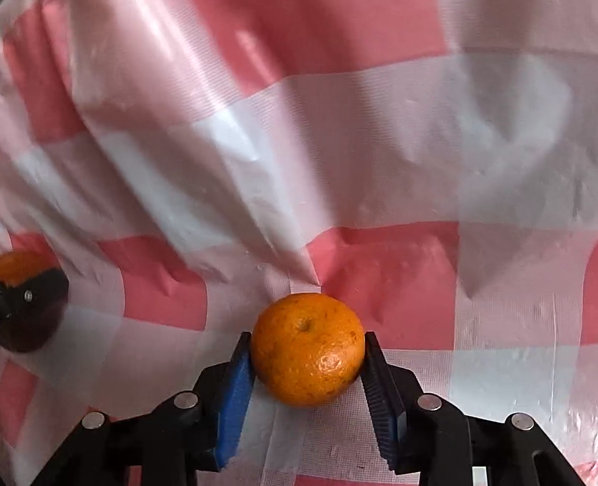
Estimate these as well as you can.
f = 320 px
(1) Which is nearer to us in this shot, the surface at x=109, y=162 or the surface at x=184, y=282?
Solution: surface at x=109, y=162
(2) Straight-line distance, the surface at x=164, y=424 to the surface at x=74, y=345? Answer in mm. Roughly is fine.
Solution: 129
(3) Guess how far the surface at x=338, y=327 is from the lens. Answer in mm. Roughly is fine.
Solution: 95
(4) Estimate, in the real 3D scene, the distance from the surface at x=575, y=348 to the surface at x=109, y=162. Answer in mm. Roughly is fine.
Solution: 203
